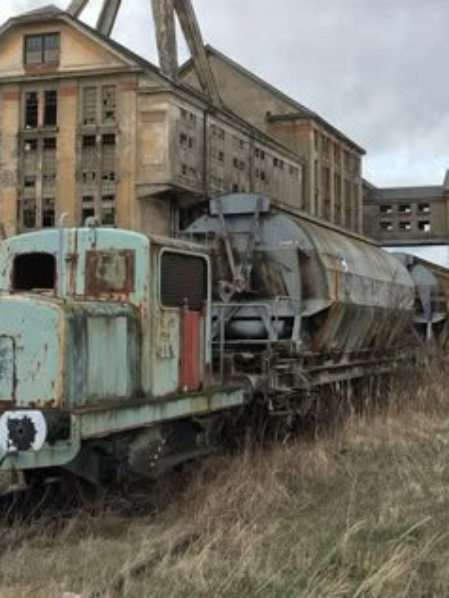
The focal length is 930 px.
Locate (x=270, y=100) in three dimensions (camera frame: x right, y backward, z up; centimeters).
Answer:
(332, -6586, 1428)

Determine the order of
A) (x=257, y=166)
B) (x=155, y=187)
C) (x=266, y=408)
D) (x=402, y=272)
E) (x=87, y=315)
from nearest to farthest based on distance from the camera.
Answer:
(x=87, y=315) < (x=266, y=408) < (x=402, y=272) < (x=155, y=187) < (x=257, y=166)

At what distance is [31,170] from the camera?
4933 centimetres

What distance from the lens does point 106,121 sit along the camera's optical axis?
155 feet

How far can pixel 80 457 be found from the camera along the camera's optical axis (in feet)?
27.8

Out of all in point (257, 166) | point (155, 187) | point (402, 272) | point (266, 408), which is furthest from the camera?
point (257, 166)

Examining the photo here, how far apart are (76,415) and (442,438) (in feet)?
22.0

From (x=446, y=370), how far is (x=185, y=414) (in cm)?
1349

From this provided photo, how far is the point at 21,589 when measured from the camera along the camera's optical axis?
6.20 m

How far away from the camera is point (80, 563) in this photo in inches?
280

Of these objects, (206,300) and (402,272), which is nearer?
(206,300)

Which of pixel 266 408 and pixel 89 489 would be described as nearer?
pixel 89 489

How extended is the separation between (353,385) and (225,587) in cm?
1097

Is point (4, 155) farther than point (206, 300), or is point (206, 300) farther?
point (4, 155)

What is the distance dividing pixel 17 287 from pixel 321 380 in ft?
18.0

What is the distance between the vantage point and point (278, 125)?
65.5m

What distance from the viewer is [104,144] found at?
47.5m

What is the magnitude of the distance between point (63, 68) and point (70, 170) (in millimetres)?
5359

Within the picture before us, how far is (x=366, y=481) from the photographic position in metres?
10.0

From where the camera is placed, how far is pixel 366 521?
7.93 m

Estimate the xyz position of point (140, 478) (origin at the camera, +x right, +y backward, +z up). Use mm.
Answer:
(-780, -8985, -1676)

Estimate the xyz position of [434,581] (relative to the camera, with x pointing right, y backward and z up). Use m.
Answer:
(1.39, -6.19, -1.86)

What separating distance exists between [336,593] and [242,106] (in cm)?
6224
